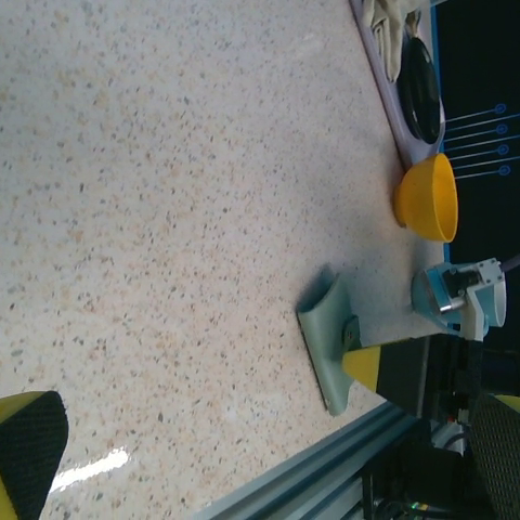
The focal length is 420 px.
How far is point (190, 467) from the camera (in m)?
0.25
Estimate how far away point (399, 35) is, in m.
0.48
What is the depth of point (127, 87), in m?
0.23
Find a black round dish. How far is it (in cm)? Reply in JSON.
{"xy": [417, 81], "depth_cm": 59.9}
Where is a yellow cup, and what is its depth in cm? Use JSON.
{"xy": [427, 192], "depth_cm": 48.8}
